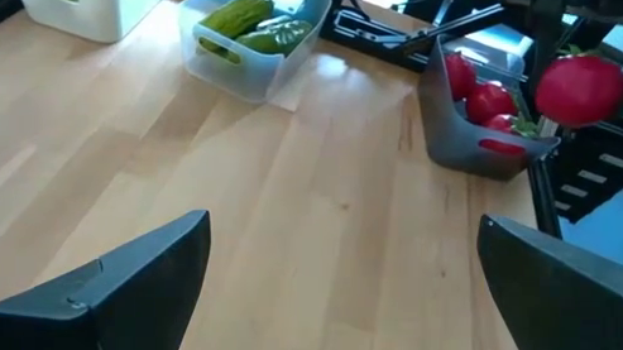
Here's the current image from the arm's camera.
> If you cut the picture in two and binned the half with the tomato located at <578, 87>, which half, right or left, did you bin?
right
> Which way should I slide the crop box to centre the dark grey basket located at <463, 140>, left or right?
right
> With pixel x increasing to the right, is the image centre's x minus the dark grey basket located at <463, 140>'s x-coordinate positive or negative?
negative
